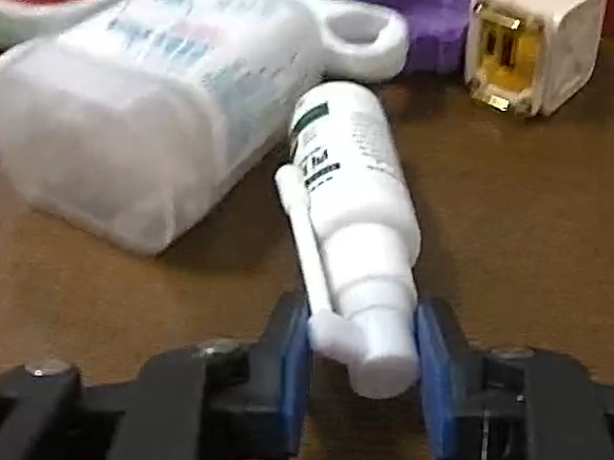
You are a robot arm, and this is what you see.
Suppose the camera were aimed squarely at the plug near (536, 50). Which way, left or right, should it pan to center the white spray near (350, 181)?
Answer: left
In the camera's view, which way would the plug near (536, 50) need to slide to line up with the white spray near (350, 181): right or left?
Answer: left
